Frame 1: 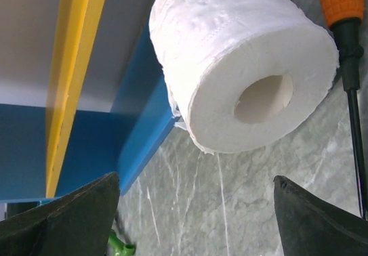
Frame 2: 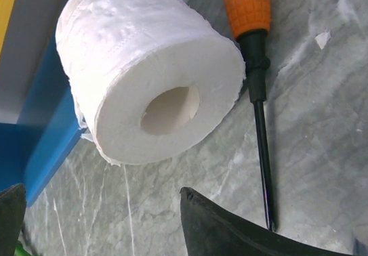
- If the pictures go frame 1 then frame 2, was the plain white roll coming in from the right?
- yes
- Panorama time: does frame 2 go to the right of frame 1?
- yes
